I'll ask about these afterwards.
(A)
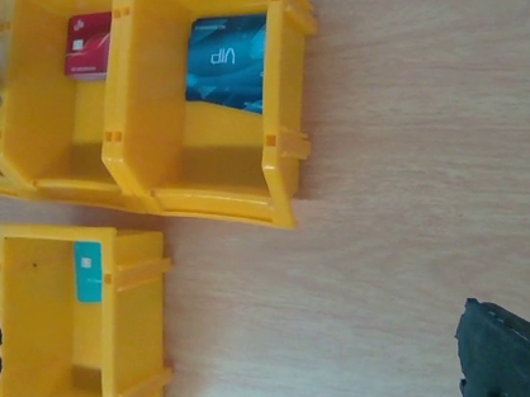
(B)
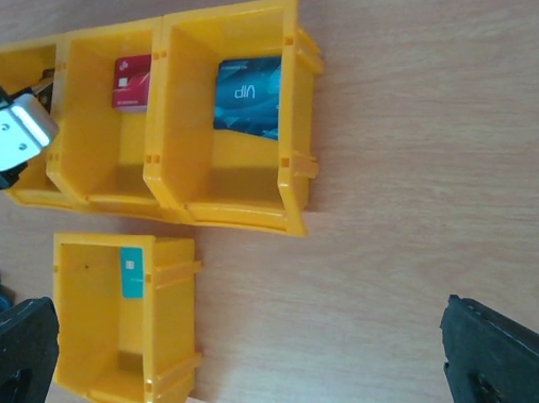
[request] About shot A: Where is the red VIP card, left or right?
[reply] left
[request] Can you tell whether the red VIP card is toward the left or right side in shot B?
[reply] left
